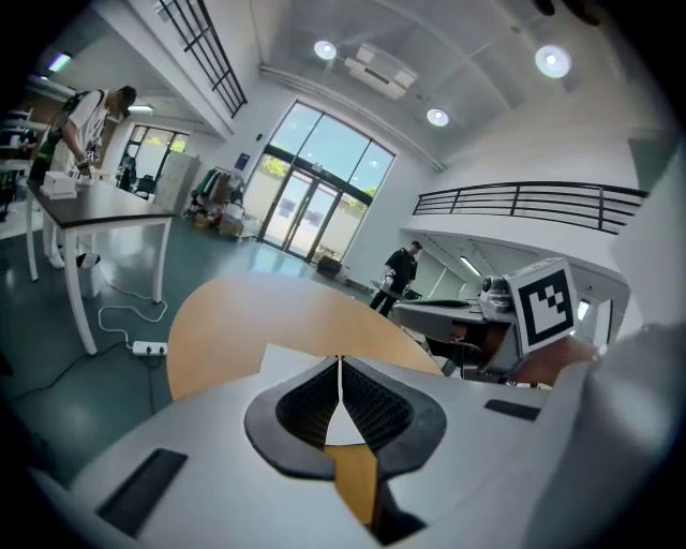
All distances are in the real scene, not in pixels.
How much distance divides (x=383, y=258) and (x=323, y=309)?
4.48m

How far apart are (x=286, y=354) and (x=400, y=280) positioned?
2756 mm

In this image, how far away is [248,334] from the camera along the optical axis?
0.38 meters

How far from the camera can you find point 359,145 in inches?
156.73

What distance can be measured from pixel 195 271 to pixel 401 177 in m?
5.41

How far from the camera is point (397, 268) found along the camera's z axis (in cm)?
284.5

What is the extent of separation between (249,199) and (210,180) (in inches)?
45.71

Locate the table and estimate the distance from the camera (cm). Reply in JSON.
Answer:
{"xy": [236, 316], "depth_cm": 40.7}

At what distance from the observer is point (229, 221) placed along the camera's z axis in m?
3.16

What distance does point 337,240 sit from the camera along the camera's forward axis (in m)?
4.79

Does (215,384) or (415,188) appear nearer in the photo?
(215,384)

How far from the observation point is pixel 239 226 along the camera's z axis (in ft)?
10.66

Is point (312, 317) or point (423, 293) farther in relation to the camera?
point (423, 293)

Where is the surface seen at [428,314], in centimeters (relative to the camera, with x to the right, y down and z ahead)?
(9.8, 4.1, 16.9)

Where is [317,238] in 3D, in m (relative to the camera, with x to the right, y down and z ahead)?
(-0.688, -1.179, 4.662)

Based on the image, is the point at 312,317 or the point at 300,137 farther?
the point at 300,137

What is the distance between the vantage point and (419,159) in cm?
413.2

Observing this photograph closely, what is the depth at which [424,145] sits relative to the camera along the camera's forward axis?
3.79 m

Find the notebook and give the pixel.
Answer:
(282, 362)
